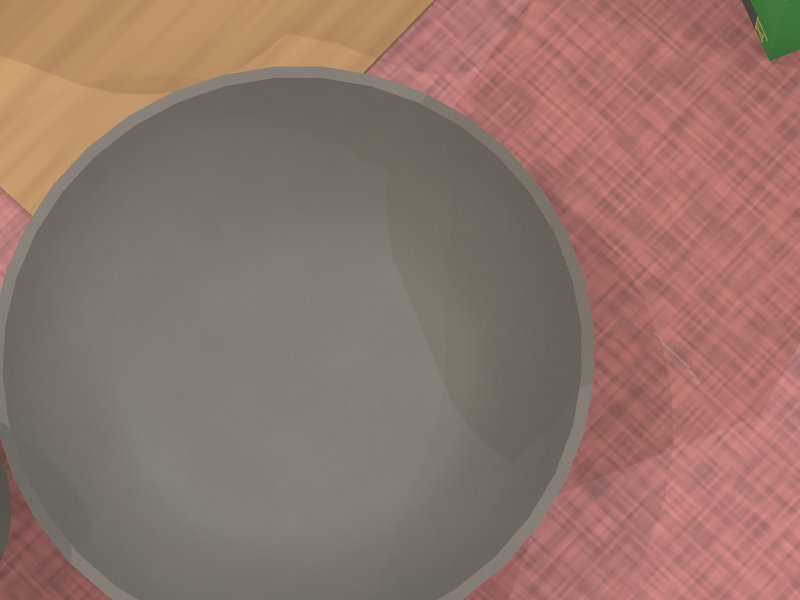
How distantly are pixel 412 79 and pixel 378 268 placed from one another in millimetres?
54

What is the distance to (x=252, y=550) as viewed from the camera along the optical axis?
66.7cm

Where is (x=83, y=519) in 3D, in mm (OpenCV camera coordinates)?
(-76, 53, 654)

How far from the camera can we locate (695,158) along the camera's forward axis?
0.698 metres

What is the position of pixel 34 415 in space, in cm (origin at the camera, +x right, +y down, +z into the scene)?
(-8.9, 2.8, 66.0)

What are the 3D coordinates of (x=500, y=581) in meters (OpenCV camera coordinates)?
(0.025, 0.070, 0.671)

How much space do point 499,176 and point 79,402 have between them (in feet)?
0.387

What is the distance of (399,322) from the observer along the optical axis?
683mm

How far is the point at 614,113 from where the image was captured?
2.302 feet

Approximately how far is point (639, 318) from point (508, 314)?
0.119ft

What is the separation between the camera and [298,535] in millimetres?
670

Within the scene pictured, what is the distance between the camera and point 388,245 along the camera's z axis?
68.8 cm

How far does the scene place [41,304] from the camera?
0.668m

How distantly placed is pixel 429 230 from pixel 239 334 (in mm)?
55

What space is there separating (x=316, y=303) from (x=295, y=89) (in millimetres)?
55

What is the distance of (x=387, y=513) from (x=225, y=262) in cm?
7.7

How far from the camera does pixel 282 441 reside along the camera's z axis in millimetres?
677

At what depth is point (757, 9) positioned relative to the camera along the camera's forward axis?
69.4 cm
